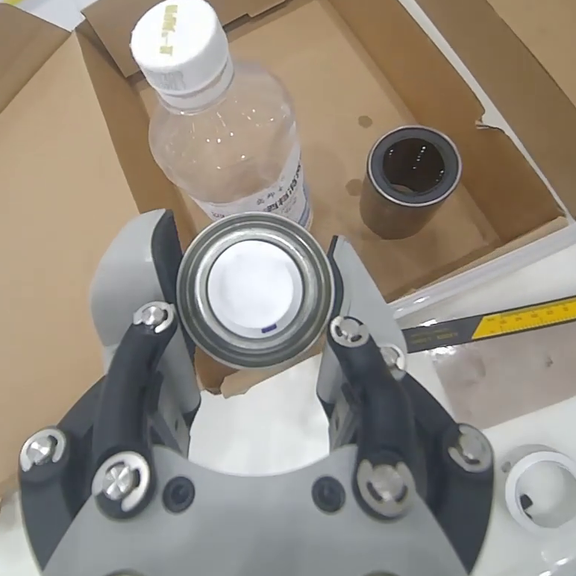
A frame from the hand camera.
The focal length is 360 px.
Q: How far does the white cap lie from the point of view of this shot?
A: 107 mm.
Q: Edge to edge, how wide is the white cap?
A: 28 mm.
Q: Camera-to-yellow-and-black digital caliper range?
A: 217 mm.
